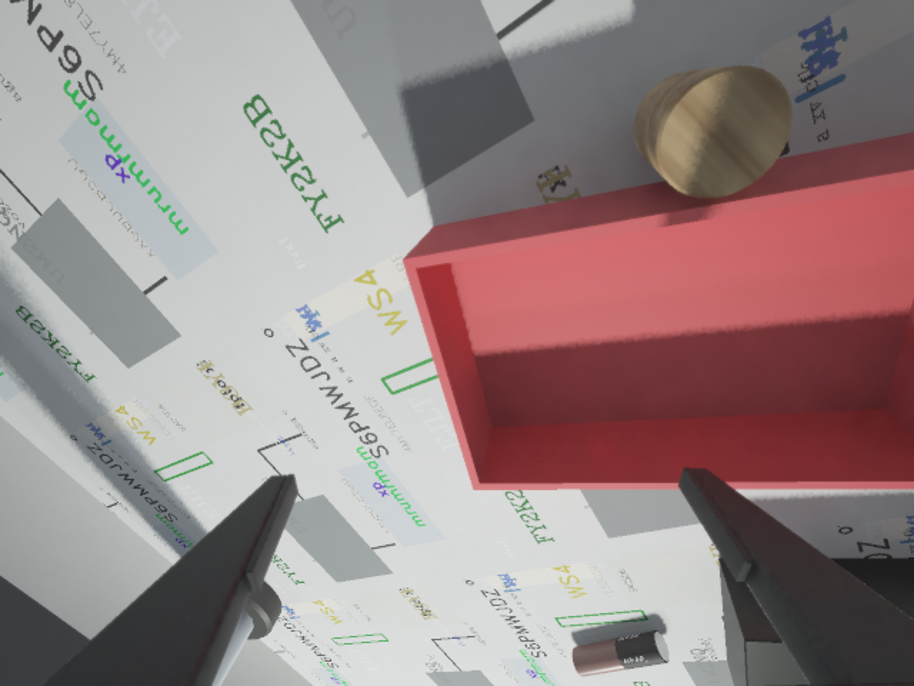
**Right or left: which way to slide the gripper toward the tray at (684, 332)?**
Right

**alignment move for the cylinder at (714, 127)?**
Right by 5.6 cm and up by 8.7 cm

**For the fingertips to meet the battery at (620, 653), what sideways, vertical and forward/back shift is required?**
Right by 10.4 cm, down by 23.6 cm and forward by 7.5 cm

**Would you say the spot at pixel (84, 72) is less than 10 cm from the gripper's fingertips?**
No

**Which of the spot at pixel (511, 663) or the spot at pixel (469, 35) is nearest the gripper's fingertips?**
The spot at pixel (469, 35)

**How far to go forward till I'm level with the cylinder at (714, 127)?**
3.1 cm

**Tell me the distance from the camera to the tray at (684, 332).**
18.8 cm

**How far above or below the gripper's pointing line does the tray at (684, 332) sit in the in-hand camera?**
Up by 0.7 cm

